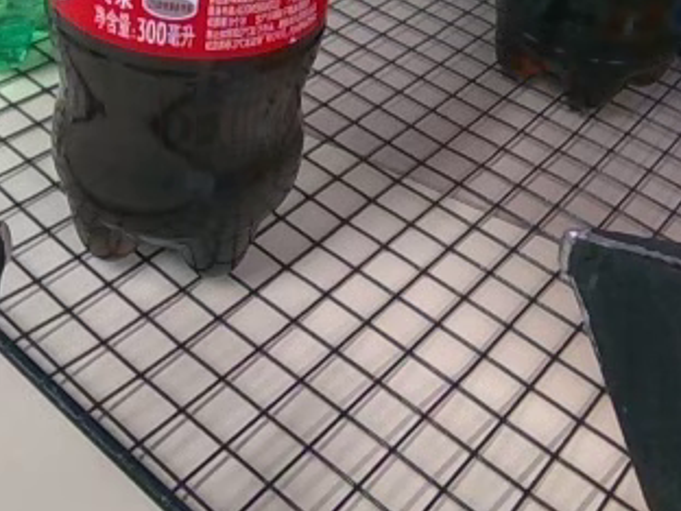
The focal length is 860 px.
Quick one: the point at 132,431 nearer the lens than the point at 463,25? Answer: Yes
Is the point at 389,7 out past 40 cm from the camera? Answer: No
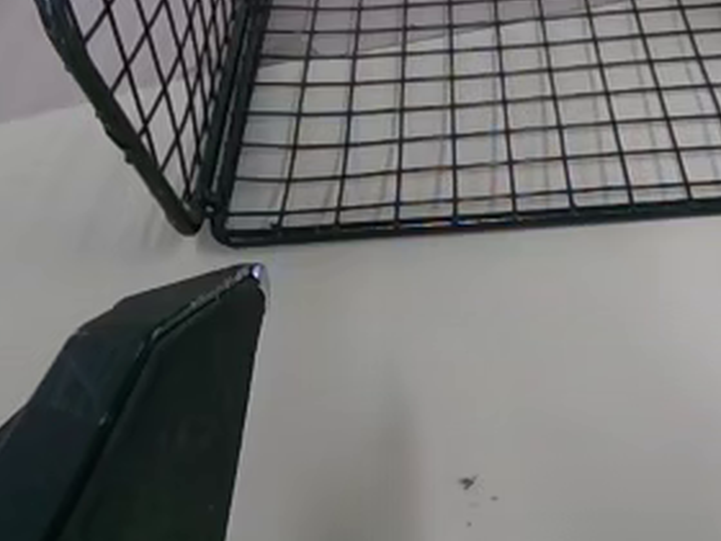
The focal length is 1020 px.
Quick one: the point at 176,379 nearer the lens than the point at 557,104? Answer: Yes
Is the point at 379,68 out past 65 cm from the camera? Answer: No
